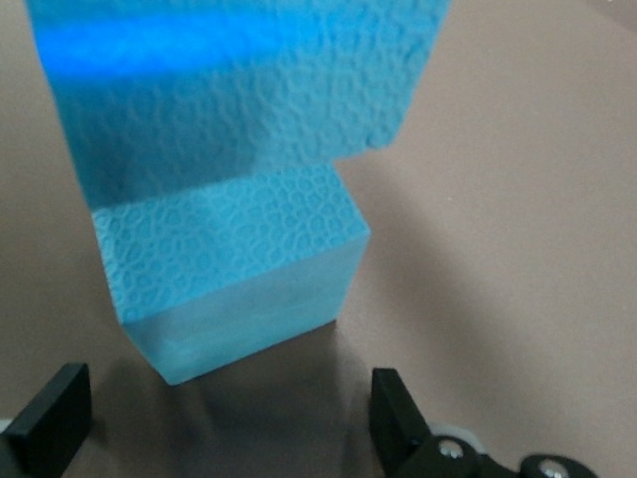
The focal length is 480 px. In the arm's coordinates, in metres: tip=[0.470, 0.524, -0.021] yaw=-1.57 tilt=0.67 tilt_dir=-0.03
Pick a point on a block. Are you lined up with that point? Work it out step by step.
Block: at (227, 270)
Where the gripper would land, going straight down: (235, 378)
Offset right in the image ≈ 0.000 m
Offset up in the image ≈ 0.008 m
Image right, in the arm's axes = (cos(yaw), sin(yaw)) = (cos(-1.57), sin(-1.57)) = (0.001, -1.000)
Image up, in the arm's axes = (-sin(yaw), cos(yaw)) = (1.000, 0.001)
Move = offset right × image right + offset up × image up = 0.000 × (0.001, -1.000) + 0.008 × (1.000, 0.001) = (0.008, 0.000) m
Goal = tip + move = (0.470, 0.524) + (0.008, 0.000) = (0.478, 0.524) m
Length of the move = √(0.008² + 0.000²) = 0.008 m
Lined up (within 0.02 m)? 0.008 < 0.02, so yes
